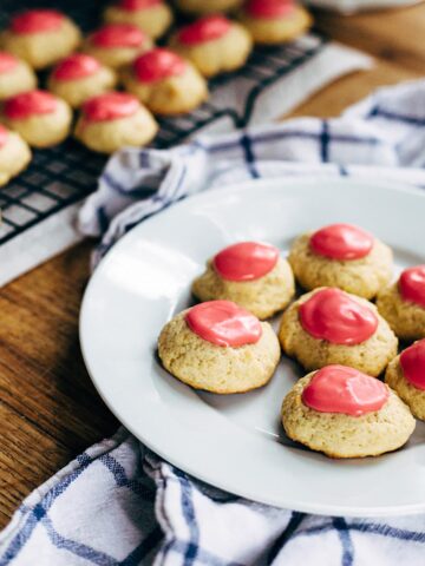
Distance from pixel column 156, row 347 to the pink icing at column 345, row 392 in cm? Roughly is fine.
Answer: It's about 9 cm.
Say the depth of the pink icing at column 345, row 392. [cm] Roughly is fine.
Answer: It's roughly 45 cm from the lens.
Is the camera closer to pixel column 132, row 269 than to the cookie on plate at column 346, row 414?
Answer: no
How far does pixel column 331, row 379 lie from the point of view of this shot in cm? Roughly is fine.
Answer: About 45 cm from the camera.
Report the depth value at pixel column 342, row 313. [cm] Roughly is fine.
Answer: It's roughly 49 cm from the lens.
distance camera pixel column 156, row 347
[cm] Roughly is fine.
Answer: I'd estimate 50 cm.
